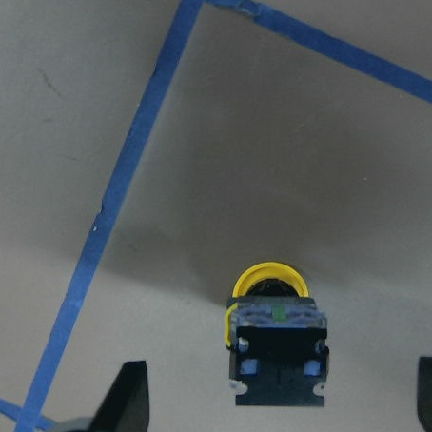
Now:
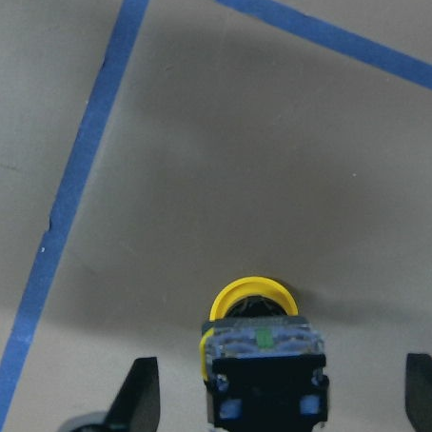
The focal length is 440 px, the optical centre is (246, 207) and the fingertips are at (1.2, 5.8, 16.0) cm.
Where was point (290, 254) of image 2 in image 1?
[304, 244]
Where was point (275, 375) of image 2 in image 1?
[286, 343]
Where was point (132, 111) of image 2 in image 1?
[176, 115]
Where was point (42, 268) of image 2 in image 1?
[93, 244]
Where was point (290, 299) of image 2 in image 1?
[302, 282]
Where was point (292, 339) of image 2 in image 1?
[301, 315]
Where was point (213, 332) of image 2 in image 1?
[237, 306]
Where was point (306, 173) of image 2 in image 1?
[323, 175]
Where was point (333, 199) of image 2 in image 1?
[345, 199]
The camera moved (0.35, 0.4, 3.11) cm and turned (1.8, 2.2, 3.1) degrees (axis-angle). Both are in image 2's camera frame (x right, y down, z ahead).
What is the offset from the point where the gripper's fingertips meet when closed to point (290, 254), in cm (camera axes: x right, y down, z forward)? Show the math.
Same point in image 1: (304, 244)
Lens distortion: small
Without the rotation = (304, 244) rotated by (-1.8, -2.2, -3.1) degrees = (289, 255)
Parallax in x = 289 - 290 = -1 px, too small to triangulate
Depth ~ 20.2 cm
Right of the camera = (x - centre x) * depth / focal length = (290 - 246) * 20.2 / 440 = 2.0 cm
Down from the camera = (y - centre y) * depth / focal length = (254 - 207) * 20.2 / 440 = 2.2 cm
From the fingertips = (right, down, depth) - fingertips = (2.0, 2.2, 20.2) - (1.2, 5.8, 16.0) = (0.8, -3.6, 4.2) cm
Would closing now pinch that exact spot? no
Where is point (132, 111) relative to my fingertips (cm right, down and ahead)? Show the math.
Same point in image 1: (176, 115)
Lens distortion: small
Without the rotation = (176, 115) rotated by (-1.8, -2.2, -3.1) degrees = (155, 133)
Parallax in x = 155 - 132 = 23 px
Pixels from centre = 155 - 246 = -91 px
Depth = (focal length * move right - pixels from centre * move ahead) / parallax = (440 * 0.35 - (-91) * 3.11) / 23 = (154 - (-283.01)) / 23 = 437.01 / 23 = 19.0 cm
Right of the camera = (x - centre x) * depth / focal length = (132 - 246) * 19.0 / 440 = -4.9 cm
Down from the camera = (y - centre y) * depth / focal length = (111 - 207) * 19.0 / 440 = -4.1 cm
From the fingertips = (right, down, depth) - fingertips = (-4.9, -4.1, 19.0) - (1.2, 5.8, 16.0) = (-6.1, -9.9, 3.0) cm
Would closing now pinch that exact spot? no
